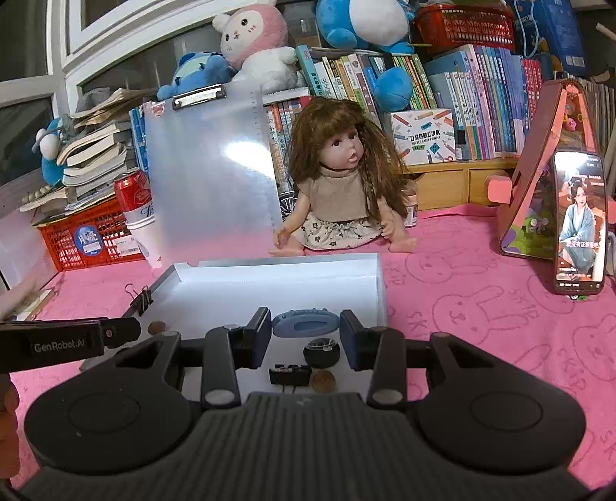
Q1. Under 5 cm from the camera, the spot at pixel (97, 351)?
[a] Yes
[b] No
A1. b

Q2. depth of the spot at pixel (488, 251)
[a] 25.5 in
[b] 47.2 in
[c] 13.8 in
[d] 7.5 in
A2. c

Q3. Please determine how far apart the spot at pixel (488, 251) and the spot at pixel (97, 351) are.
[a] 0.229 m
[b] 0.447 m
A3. b

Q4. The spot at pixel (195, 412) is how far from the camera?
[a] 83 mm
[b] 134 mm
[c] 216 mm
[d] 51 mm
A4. d

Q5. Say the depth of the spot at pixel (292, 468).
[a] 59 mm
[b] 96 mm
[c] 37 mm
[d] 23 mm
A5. c

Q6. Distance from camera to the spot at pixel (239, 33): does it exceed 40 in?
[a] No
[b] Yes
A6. a

